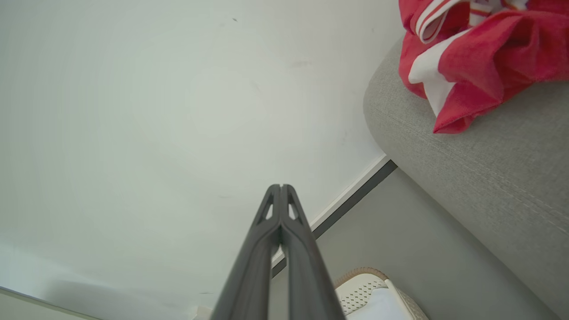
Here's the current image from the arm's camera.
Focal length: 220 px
Operator: Roughly how far is the seat at (466, 165) from the spot at pixel (116, 207) in the actual scene? (in millimeters) Roughly is fine.
Robot: About 826 mm
Operator: Give me the depth of the seat at (466, 165). (in millimeters) Roughly is fine.
Robot: About 201 mm
Operator: Can you tell if the clothing at (479, 54) is more than 300 mm away from the camera? Yes or no?
Robot: No
Operator: What depth does the camera see the spot at pixel (318, 177) at? (in millimeters) Roughly is fine.
Robot: About 657 mm
Operator: From the camera, how far is the spot at pixel (334, 128)? (in millimeters) Roughly is fine.
Robot: About 583 mm
Operator: How far into the scene is the spot at pixel (147, 49), counting from the camera? (in millimeters) Roughly is fine.
Robot: About 453 mm
Operator: Which is the more distant of the spot at pixel (84, 217) and the spot at pixel (433, 191)?
Robot: The spot at pixel (84, 217)
Operator: Check: the spot at pixel (167, 262) nearer than 1000 mm to camera? Yes or no?
Robot: Yes
